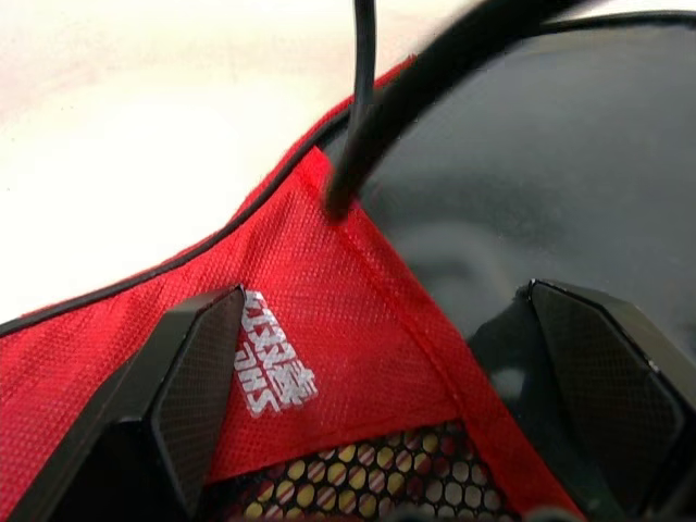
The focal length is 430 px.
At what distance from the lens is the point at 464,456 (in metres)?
0.088

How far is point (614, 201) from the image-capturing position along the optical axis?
0.115 m

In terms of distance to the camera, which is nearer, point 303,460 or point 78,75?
point 303,460

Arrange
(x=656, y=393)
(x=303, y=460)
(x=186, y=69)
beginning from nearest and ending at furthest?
(x=656, y=393), (x=303, y=460), (x=186, y=69)

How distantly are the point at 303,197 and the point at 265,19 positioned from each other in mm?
92

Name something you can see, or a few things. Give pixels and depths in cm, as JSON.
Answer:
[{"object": "case", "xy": [359, 360], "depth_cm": 9.5}]

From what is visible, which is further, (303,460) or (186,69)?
(186,69)

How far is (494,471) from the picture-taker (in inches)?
3.31

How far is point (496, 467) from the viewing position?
84mm

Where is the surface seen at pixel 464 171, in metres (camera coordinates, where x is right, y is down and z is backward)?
(0.033, -0.024, -0.115)

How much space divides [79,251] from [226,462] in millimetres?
71

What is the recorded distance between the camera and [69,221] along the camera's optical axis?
120 mm

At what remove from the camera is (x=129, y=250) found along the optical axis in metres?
0.114

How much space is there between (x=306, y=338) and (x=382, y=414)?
2.3 cm

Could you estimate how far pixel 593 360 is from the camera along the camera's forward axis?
2.97 inches

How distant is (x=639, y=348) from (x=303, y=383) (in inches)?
2.33

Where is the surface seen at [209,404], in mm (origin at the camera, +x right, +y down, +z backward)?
(-24, 25, -76)

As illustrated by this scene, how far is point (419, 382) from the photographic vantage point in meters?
0.093
